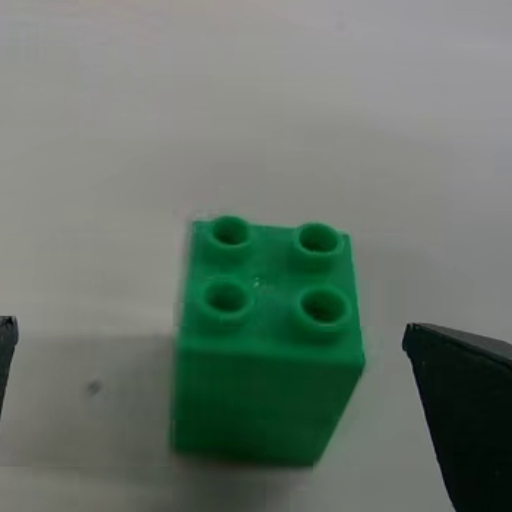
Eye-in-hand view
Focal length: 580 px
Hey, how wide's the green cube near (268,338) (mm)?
31 mm
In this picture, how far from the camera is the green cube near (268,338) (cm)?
9.9 cm
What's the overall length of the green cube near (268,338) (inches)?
2.0 in
